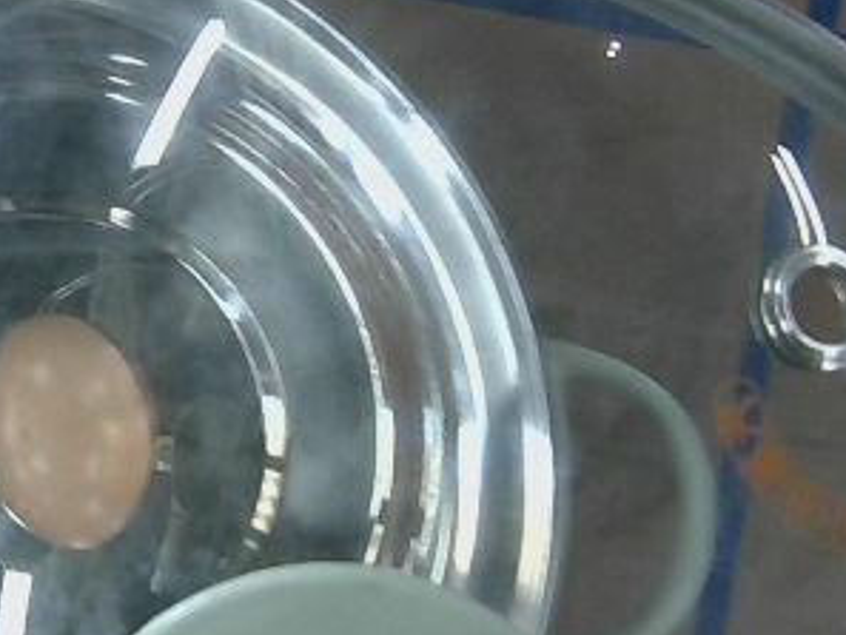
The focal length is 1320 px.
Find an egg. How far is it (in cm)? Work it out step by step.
Position in the image: (61, 402)
Edges: (64, 317), (64, 548)
Size in pixels = 548 - 317 = 231 px
True size ≈ 5.2 cm
Distance = focal length × true size / size in pixels = 1320 × 5.2 / 231 = 29.7 cm
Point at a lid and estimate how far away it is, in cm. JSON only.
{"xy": [163, 149], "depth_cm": 25.2}
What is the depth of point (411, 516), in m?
0.286
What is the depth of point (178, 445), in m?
0.295
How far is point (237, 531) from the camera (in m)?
0.298
